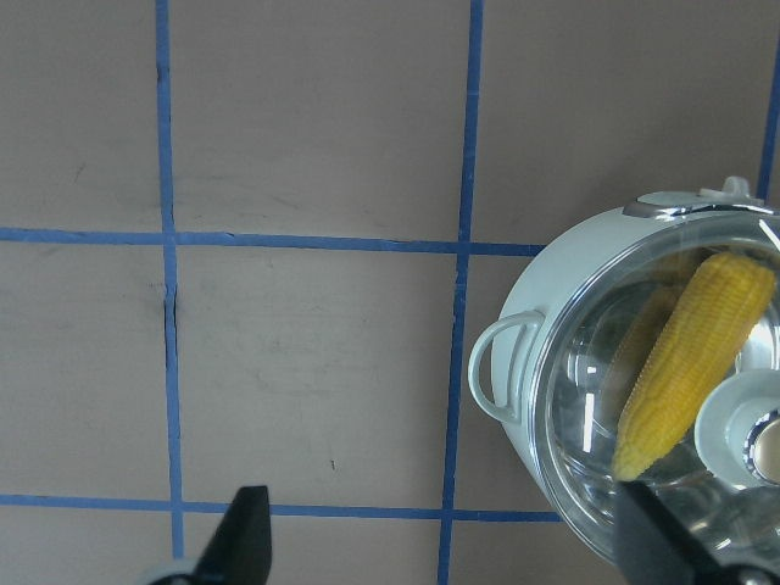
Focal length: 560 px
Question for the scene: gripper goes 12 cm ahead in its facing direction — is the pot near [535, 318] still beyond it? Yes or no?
Yes.

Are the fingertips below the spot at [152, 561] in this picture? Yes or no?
No.

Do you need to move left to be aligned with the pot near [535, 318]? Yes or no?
No.

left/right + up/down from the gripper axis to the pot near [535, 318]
7.5 cm right, then 2.2 cm up.

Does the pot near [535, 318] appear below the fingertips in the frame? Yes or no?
No.

